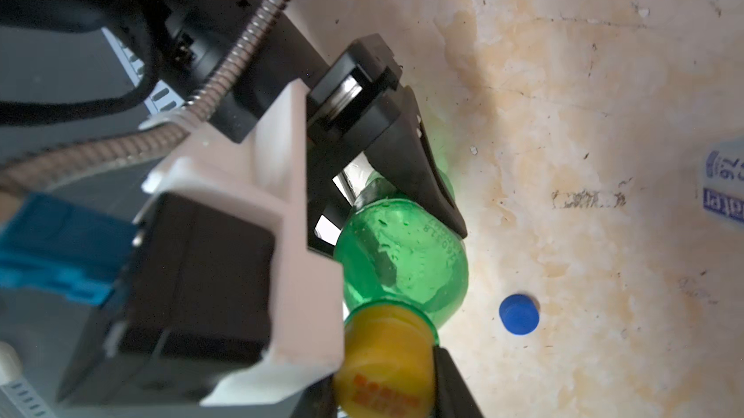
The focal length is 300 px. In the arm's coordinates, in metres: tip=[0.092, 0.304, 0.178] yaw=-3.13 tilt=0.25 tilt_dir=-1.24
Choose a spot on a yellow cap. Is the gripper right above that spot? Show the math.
Yellow cap: at (385, 383)
Spot straight below the gripper: (402, 218)
Error right in the picture ≈ 0.001 m
Error up in the picture ≈ 0.010 m, ignoring height (the point only appears below the landing spot because of the viewpoint)
Picture right, in the arm's axes = (cos(yaw), sin(yaw)) = (cos(-3.13), sin(-3.13)) = (-1.000, -0.012)
Picture up, in the arm's axes = (-sin(yaw), cos(yaw)) = (0.012, -1.000)
Move = error right · picture right + error up · picture up = 0.001 · (-1.000, -0.012) + 0.010 · (0.012, -1.000) = (-0.001, -0.010) m
New position = tip + move = (0.092, 0.304) + (-0.001, -0.010) = (0.091, 0.294) m
Length of the move = √((-0.001)² + (-0.010)²) = 0.010 m
Lined up (within 0.02 m)? 0.010 < 0.02, so yes
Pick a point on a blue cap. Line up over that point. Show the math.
Blue cap: at (519, 314)
Spot straight below the gripper: (402, 218)
Error right in the picture ≈ 0.106 m
Error up in the picture ≈ -0.077 m
Picture right, in the arm's axes = (cos(yaw), sin(yaw)) = (cos(-3.13), sin(-3.13)) = (-1.000, -0.012)
Picture up, in the arm's axes = (-sin(yaw), cos(yaw)) = (0.012, -1.000)
Move = error right · picture right + error up · picture up = 0.106 · (-1.000, -0.012) + (-0.077) · (0.012, -1.000) = (-0.107, 0.076) m
New position = tip + move = (0.092, 0.304) + (-0.107, 0.076) = (-0.015, 0.380) m
Length of the move = √((-0.107)² + 0.076²) = 0.131 m
Lined up before moving (within 0.02 m)? 0.131 ≥ 0.02, so no
